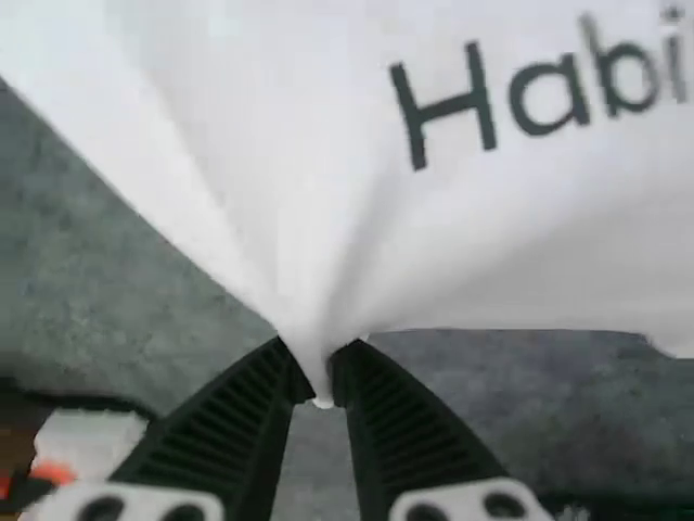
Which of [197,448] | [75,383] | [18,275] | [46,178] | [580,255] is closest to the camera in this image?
[197,448]

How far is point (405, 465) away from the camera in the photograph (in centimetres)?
8.6

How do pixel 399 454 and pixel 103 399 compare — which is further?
pixel 103 399

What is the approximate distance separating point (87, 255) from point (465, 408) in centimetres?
15.1

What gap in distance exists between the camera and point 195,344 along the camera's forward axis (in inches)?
7.75

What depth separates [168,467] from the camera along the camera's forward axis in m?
0.082

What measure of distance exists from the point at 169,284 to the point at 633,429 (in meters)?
0.176

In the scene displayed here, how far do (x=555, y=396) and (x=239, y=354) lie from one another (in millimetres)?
120

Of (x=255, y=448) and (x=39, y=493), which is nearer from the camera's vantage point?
(x=255, y=448)

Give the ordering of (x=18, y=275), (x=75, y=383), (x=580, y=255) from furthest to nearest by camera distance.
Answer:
1. (x=75, y=383)
2. (x=18, y=275)
3. (x=580, y=255)

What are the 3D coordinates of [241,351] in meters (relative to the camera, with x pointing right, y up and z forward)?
(-0.046, -0.036, 0.194)

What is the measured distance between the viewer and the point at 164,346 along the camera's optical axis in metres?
0.202

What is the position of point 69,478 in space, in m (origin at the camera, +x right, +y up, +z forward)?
(-0.154, -0.116, 0.261)

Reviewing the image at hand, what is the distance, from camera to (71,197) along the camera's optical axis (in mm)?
159

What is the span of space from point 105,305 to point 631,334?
0.187 metres

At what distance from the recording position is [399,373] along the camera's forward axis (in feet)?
0.362

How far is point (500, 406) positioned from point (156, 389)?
151 mm

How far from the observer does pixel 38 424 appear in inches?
10.23

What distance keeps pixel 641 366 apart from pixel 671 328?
0.019m

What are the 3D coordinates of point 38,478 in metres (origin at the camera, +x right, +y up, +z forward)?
(-0.171, -0.116, 0.260)

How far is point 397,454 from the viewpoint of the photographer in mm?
88

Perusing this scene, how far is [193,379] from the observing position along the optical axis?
0.700ft
